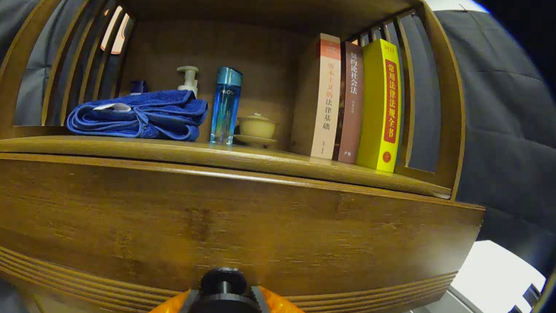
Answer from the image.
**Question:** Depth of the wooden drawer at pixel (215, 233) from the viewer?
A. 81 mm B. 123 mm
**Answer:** B.

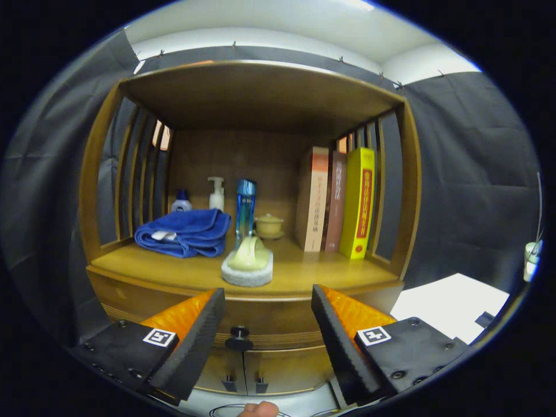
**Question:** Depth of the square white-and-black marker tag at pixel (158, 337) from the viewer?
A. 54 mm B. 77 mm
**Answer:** A.

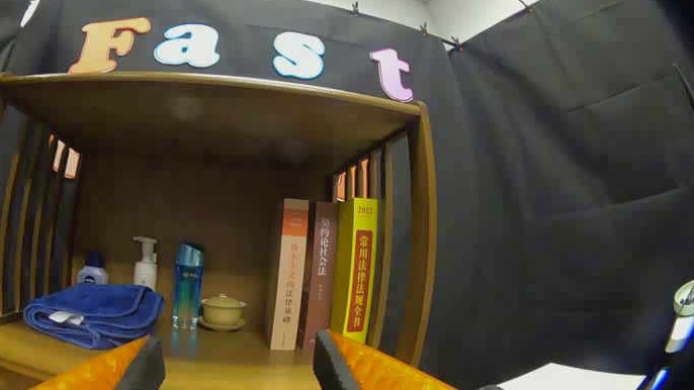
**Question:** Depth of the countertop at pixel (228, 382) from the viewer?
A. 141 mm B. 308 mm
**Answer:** B.

